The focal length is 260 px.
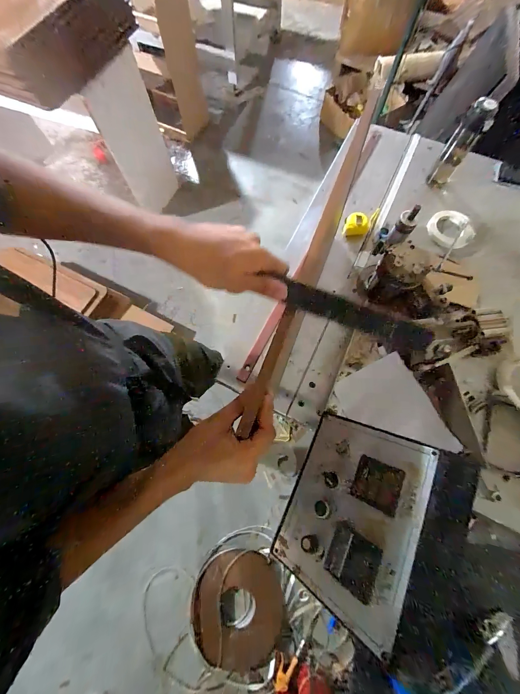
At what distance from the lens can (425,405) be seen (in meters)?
0.672

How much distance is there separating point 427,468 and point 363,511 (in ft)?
0.399

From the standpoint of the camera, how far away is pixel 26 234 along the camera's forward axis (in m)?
0.255

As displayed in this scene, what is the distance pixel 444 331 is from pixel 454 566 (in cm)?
51.0

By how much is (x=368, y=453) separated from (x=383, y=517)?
0.097 meters

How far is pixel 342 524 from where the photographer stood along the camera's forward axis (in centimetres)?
42.6

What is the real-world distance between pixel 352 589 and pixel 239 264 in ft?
1.543

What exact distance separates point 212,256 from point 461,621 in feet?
2.062

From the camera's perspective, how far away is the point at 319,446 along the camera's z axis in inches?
20.38

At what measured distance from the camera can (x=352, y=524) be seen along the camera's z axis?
1.368 feet

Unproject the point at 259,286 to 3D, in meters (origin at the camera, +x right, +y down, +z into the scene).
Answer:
(-0.001, -0.075, 0.326)

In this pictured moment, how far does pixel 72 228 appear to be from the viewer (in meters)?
0.266

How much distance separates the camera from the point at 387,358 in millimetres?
710

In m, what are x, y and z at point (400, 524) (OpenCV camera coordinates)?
(0.202, 0.256, 0.375)

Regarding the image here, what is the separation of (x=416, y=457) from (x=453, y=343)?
1.363ft

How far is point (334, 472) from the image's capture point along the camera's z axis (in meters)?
0.476

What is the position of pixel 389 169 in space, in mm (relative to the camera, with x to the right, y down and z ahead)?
(456, -623, 916)

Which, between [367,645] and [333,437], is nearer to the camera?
[367,645]

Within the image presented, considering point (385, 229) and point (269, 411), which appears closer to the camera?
point (269, 411)

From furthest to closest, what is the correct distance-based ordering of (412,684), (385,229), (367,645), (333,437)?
(385,229) > (333,437) > (367,645) > (412,684)

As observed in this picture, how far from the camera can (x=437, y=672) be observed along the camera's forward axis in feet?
1.019

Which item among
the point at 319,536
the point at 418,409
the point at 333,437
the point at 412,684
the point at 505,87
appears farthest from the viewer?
the point at 505,87
